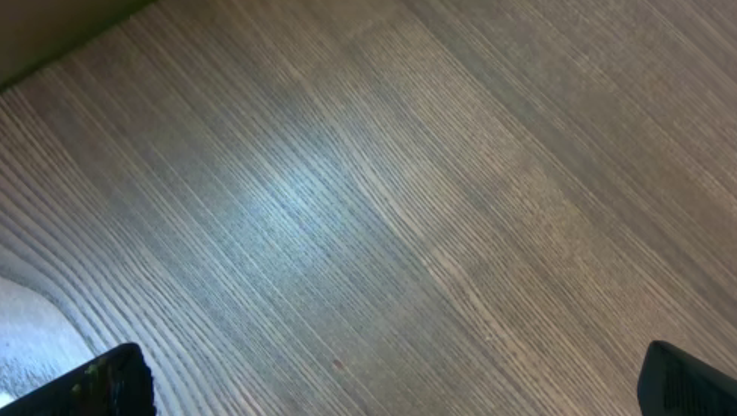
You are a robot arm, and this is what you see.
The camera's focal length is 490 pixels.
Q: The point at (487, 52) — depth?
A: approximately 32.4cm
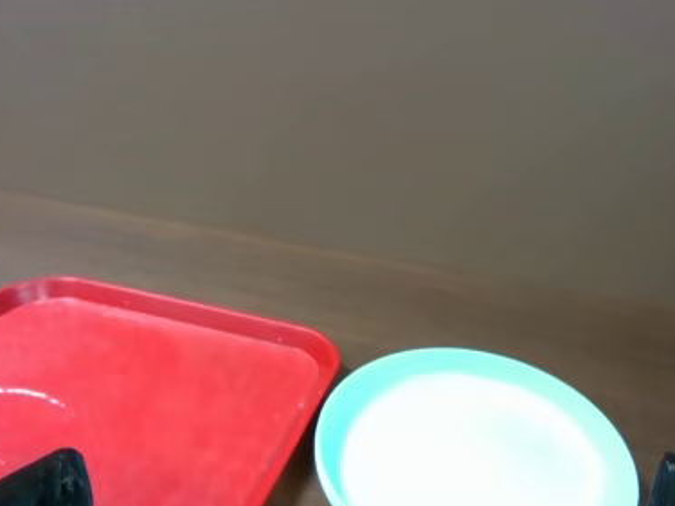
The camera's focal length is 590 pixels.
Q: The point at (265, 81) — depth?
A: approximately 61.8cm
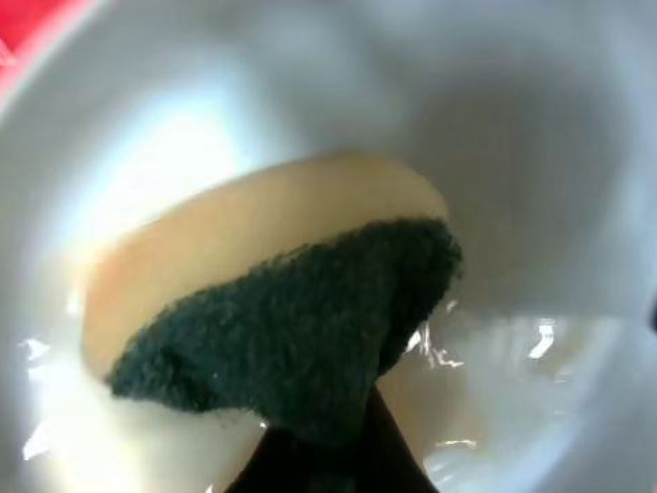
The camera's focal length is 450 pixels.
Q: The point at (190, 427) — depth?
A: approximately 9.7cm
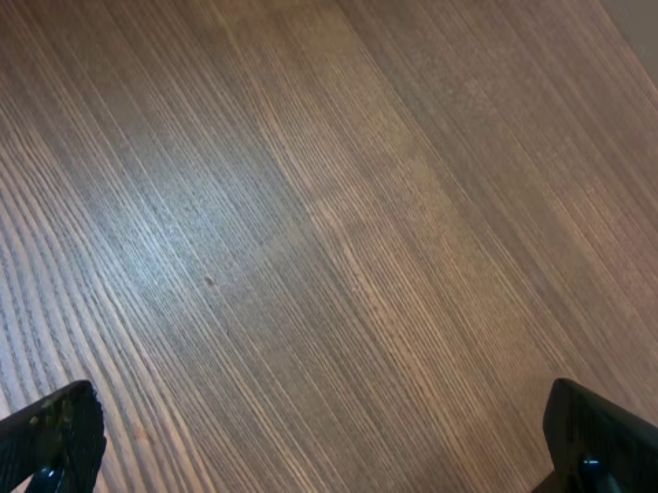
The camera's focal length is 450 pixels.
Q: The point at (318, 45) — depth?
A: approximately 31.9cm
